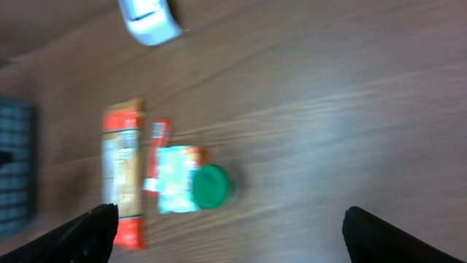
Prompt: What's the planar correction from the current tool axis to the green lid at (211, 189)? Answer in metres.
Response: The in-plane displacement from the gripper axis to the green lid at (211, 189) amounts to 0.030 metres to the left and 0.151 metres down.

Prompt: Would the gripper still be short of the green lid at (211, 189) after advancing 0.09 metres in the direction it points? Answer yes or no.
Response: Yes

